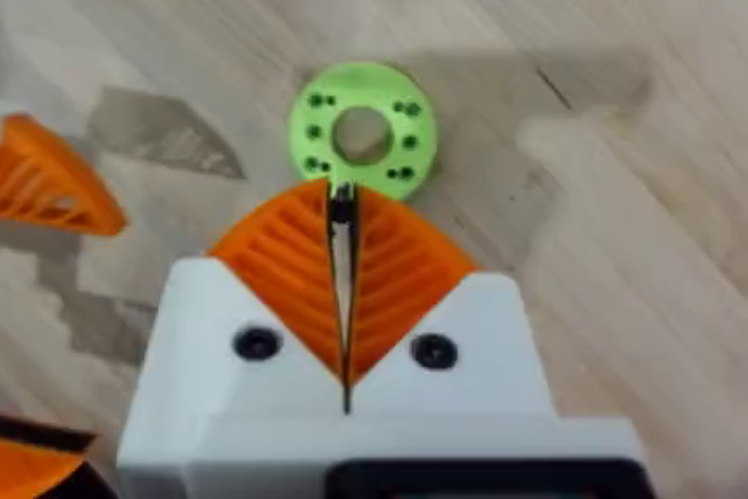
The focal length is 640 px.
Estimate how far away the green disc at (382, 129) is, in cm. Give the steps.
Physical span ≈ 8.9 cm
Edge pixels: (291, 112), (436, 140)
Apparent span = √((436 − 291)² + (140 − 112)²) = 148 px
Depth = focal length × physical span / apparent span = 640 × 8.9 / 148 = 38.5 cm
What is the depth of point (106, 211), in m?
0.244
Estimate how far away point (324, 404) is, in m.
0.107
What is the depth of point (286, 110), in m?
0.403
